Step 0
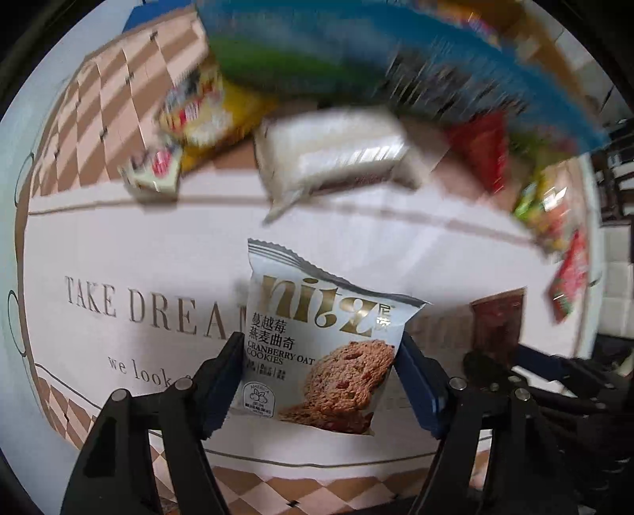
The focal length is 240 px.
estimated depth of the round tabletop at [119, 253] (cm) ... 15.2
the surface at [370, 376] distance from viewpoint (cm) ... 9.8
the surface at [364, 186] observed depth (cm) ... 17.4
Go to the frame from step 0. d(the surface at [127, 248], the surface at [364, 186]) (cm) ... 19.6
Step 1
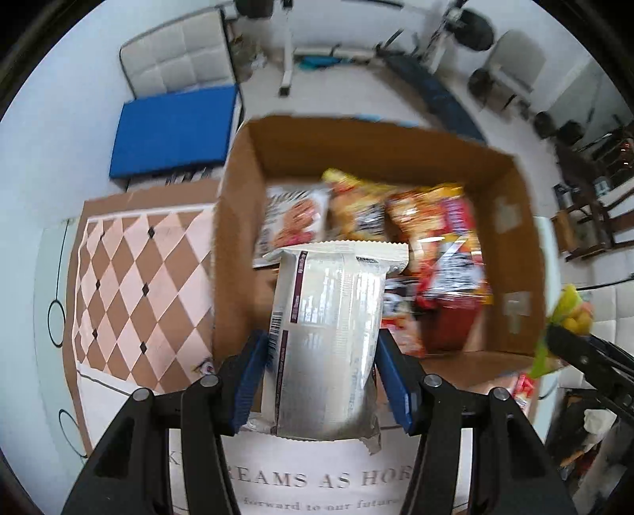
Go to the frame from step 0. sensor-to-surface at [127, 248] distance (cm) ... 15.3
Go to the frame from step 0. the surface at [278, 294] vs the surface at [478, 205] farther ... surface at [478, 205]
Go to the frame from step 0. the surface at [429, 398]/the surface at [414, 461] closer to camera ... surface at [429, 398]
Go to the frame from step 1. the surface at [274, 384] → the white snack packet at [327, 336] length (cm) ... 3.4
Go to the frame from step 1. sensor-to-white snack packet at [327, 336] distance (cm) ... 10.0
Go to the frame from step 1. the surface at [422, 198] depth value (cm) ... 26.7
